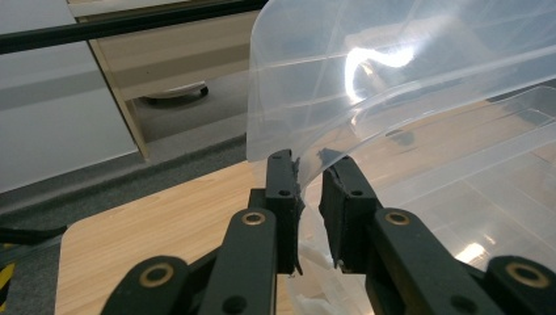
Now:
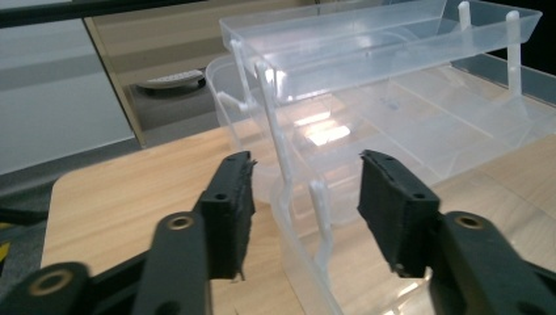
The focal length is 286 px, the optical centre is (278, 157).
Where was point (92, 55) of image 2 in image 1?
[95, 72]
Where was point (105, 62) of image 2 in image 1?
[108, 77]
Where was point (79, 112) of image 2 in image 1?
[82, 128]
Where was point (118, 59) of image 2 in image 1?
[121, 74]
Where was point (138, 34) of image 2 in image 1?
[141, 49]
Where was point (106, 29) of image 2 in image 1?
[109, 45]
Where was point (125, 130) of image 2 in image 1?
[128, 144]
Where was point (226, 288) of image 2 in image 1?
out of view
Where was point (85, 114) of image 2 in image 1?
[88, 130]
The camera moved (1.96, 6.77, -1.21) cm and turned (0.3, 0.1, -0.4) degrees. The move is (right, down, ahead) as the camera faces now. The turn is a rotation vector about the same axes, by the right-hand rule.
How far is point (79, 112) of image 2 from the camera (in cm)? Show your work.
Same point in image 1: (82, 128)
Lens distortion: small
Corrected for the turn = (82, 128) rotated by (-0.3, -0.1, 0.4) degrees = (82, 128)
Shift in y = 128 − 112 = 16 px
Pixels from centre = 128 − 157 = -29 px
Depth = (focal length × move down − pixels from centre × move ahead) / shift = (286 × 6.77 − (-29) × (-1.21)) / 16 = (1936.22 − 35.09) / 16 = 1901.13 / 16 = 118.8 cm
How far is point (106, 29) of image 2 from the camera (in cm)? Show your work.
Same point in image 1: (109, 45)
Lens distortion: small
Corrected for the turn = (109, 45) rotated by (-0.3, -0.1, 0.4) degrees = (109, 45)
Shift in y = 45 − 29 = 16 px
Pixels from centre = 45 − 157 = -112 px
Depth = (focal length × move down − pixels from centre × move ahead) / shift = (286 × 6.77 − (-112) × (-1.21)) / 16 = (1936.22 − 135.52) / 16 = 1800.7 / 16 = 112.5 cm
